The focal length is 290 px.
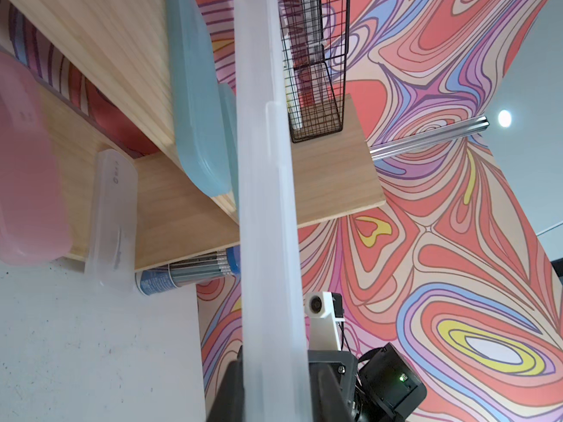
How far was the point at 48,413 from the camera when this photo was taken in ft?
1.177

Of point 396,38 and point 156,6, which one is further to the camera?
point 396,38

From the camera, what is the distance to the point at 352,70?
25.06 inches

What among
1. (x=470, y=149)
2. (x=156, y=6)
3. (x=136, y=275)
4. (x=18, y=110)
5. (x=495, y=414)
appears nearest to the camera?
(x=156, y=6)

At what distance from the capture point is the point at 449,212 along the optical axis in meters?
0.806

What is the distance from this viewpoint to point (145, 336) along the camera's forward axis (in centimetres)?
56.0

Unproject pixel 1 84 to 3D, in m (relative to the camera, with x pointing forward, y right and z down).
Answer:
(0.316, -0.293, -0.124)

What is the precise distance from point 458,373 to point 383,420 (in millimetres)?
450

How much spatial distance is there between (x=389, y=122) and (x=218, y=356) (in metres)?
0.783

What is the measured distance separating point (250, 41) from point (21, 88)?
0.388 m

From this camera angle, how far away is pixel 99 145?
0.465 metres

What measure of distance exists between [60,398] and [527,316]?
3.074 ft

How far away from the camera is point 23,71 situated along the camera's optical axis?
346 mm

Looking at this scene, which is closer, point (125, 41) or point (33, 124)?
point (125, 41)

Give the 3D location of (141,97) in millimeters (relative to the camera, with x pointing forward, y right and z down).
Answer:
(196, -93, -70)

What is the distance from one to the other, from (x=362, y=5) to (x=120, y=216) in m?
0.530

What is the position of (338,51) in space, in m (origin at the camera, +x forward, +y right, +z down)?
(0.567, 0.113, -0.292)

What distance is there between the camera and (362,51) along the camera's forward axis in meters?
0.600

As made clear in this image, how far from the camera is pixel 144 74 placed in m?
0.208

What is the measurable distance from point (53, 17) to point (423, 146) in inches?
36.76

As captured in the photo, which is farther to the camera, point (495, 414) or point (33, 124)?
point (495, 414)

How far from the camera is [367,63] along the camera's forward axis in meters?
0.627

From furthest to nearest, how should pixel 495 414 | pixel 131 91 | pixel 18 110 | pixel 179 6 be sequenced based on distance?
pixel 495 414, pixel 18 110, pixel 179 6, pixel 131 91
